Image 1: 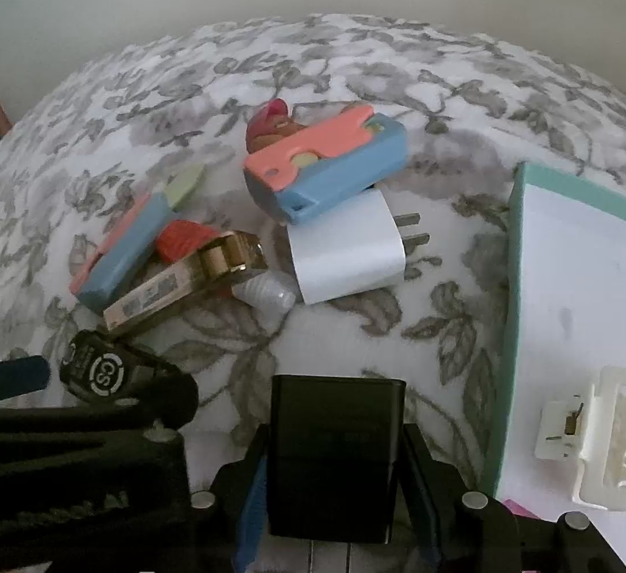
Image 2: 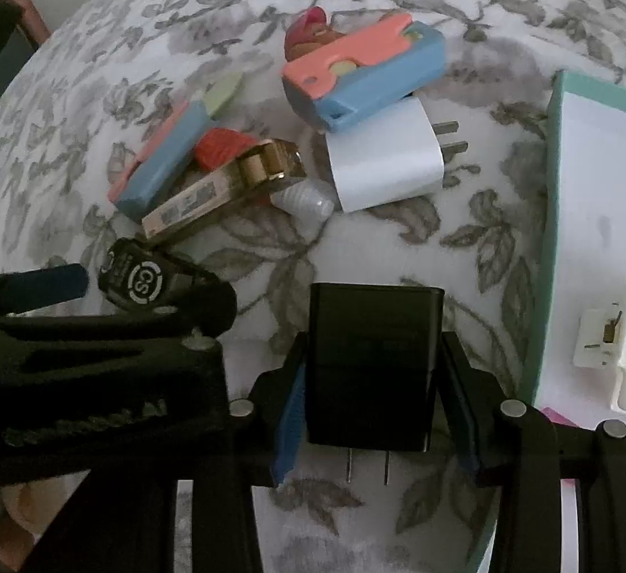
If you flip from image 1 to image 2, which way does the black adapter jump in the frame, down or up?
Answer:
up
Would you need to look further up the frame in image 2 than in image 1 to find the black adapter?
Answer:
yes
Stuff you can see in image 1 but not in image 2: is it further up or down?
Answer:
up
